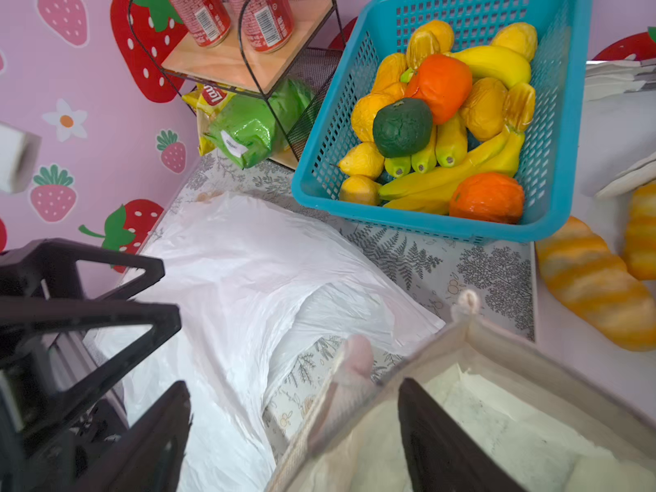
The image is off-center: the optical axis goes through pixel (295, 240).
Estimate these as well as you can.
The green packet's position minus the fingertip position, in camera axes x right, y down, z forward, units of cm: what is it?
(-7.2, -19.8, 31.9)
